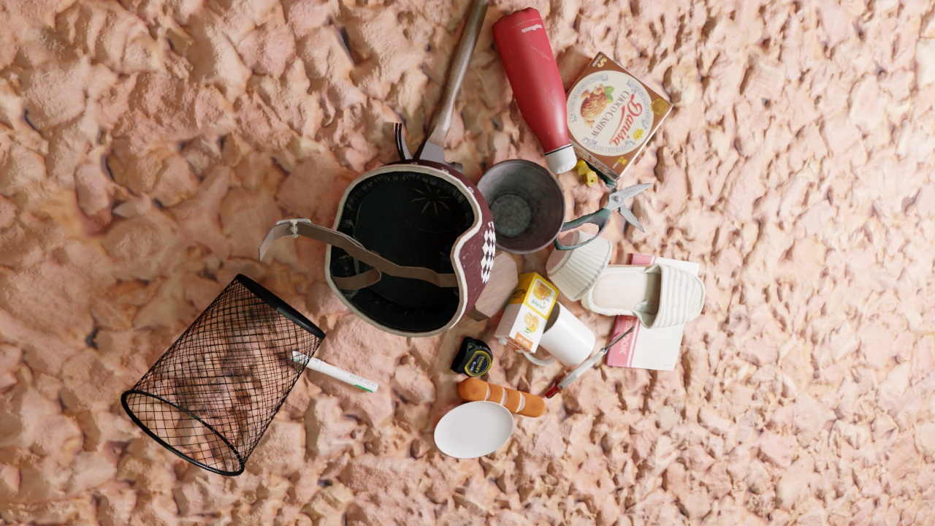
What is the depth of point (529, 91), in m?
0.954
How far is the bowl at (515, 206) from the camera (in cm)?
103.0
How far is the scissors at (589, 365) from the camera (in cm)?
113.9
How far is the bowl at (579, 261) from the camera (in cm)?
108.4
